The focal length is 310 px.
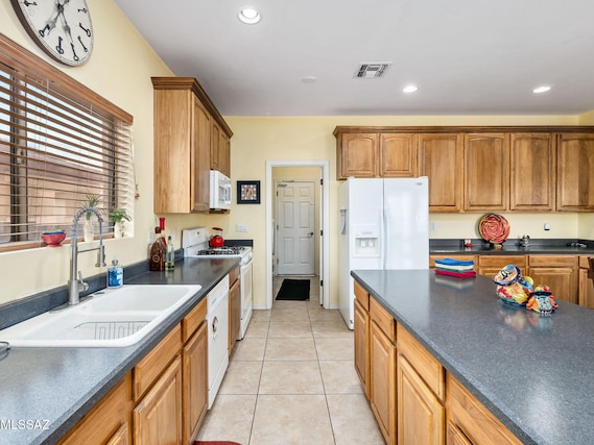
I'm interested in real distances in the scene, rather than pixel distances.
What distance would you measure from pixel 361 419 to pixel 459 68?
2.99 metres

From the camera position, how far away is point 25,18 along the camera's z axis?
4.19ft

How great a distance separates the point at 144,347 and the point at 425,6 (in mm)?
2441

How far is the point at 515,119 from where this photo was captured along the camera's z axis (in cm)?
424

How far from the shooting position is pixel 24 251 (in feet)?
4.17

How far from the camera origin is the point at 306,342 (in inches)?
124

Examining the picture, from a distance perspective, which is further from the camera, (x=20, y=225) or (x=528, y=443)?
(x=20, y=225)

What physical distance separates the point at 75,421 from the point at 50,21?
5.49 feet

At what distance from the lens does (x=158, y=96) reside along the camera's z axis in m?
2.46

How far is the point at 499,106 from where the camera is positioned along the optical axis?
12.7 ft

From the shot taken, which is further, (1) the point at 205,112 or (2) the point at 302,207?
(2) the point at 302,207

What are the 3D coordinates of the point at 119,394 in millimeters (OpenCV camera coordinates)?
(-536, 519, 932)

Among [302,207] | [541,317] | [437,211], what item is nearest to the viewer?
[541,317]

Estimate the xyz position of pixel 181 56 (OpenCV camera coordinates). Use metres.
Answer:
(-0.98, -1.40, 2.61)

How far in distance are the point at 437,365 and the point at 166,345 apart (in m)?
1.05

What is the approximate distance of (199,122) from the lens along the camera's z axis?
2.66 meters

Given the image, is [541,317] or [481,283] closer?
[541,317]

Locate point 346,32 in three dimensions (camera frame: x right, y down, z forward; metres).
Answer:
(0.36, -1.39, 2.28)

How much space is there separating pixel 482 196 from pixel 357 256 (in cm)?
184

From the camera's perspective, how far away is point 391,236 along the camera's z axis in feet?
11.4

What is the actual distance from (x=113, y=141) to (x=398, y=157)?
3.08 meters

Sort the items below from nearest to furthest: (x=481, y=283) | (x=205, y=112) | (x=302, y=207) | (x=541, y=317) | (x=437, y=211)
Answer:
(x=541, y=317)
(x=481, y=283)
(x=205, y=112)
(x=437, y=211)
(x=302, y=207)

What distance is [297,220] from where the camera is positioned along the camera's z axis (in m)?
6.59
